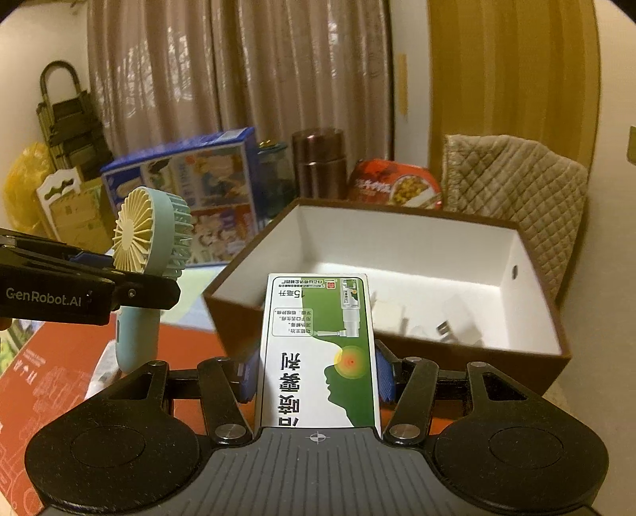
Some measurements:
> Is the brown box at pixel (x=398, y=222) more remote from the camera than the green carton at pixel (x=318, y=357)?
Yes.
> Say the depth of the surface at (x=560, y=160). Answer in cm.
49.4 centimeters.
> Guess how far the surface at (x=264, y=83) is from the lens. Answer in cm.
127.5 centimeters.
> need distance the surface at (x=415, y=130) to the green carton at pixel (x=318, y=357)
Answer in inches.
33.0 inches.
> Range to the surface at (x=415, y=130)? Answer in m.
0.761 meters.
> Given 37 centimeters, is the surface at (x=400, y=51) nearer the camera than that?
No.
